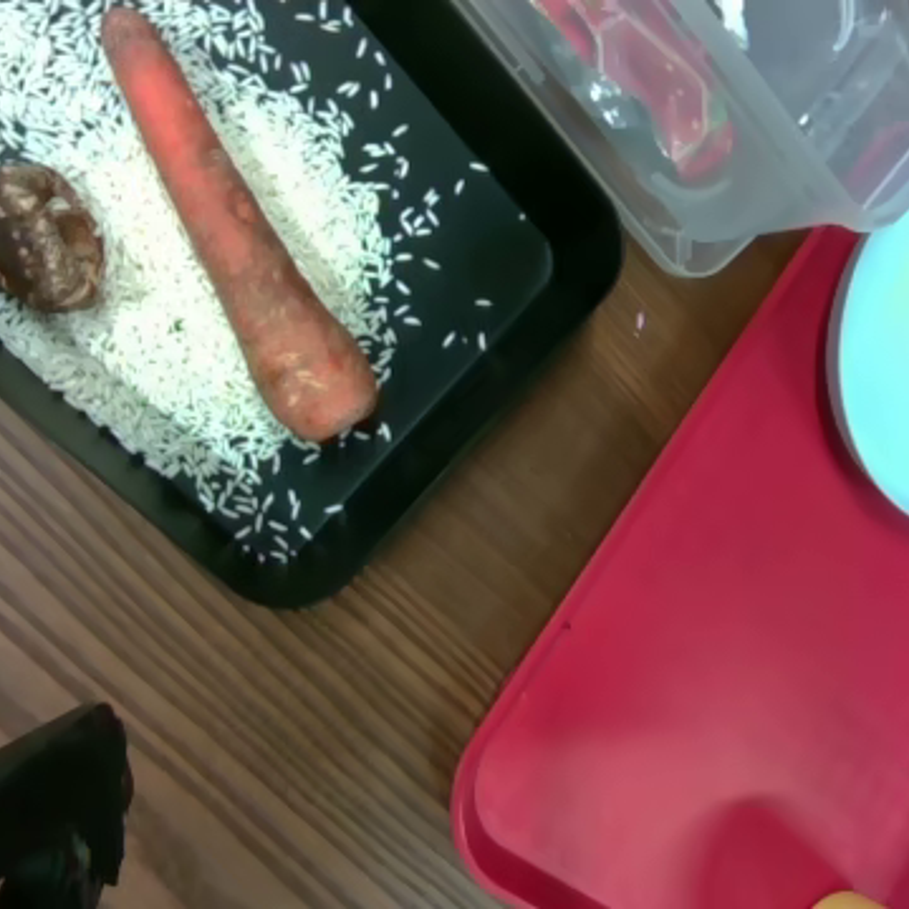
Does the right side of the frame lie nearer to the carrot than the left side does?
no
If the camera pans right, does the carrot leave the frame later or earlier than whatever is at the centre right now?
earlier
